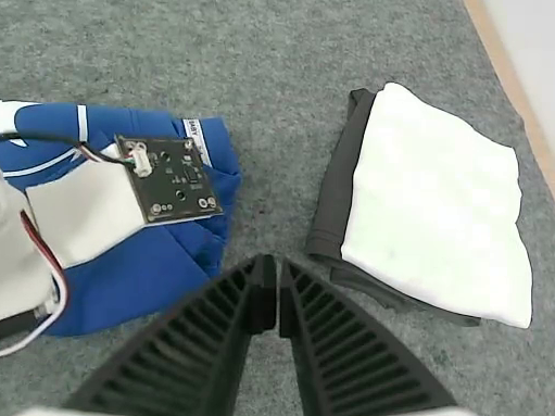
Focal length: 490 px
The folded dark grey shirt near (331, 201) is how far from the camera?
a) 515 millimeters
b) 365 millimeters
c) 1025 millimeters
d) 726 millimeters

b

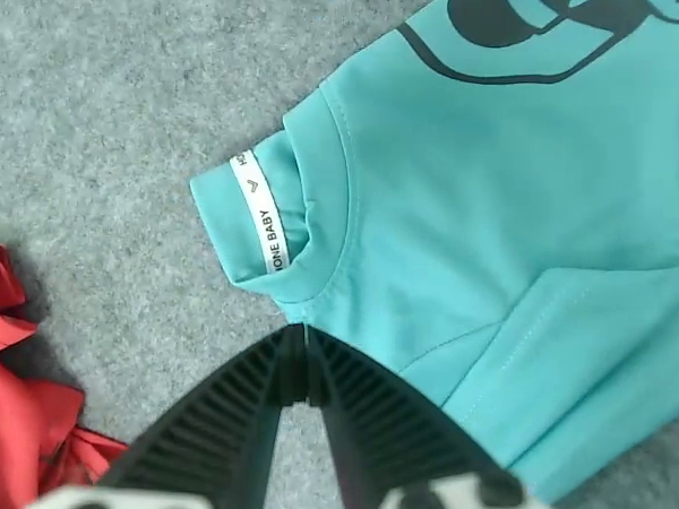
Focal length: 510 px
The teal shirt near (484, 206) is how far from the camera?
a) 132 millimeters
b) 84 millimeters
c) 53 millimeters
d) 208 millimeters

d

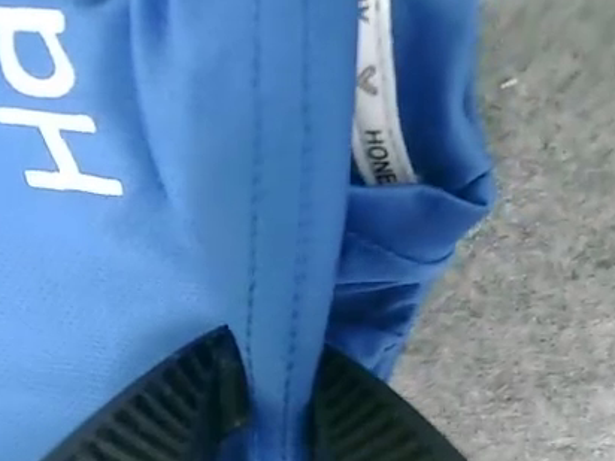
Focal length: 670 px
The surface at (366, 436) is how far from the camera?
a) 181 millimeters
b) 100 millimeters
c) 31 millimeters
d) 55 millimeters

b

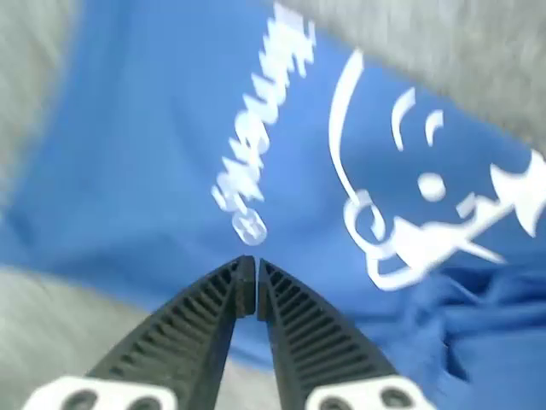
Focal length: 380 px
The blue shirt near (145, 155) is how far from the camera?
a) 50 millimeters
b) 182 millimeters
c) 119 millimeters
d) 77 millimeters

b

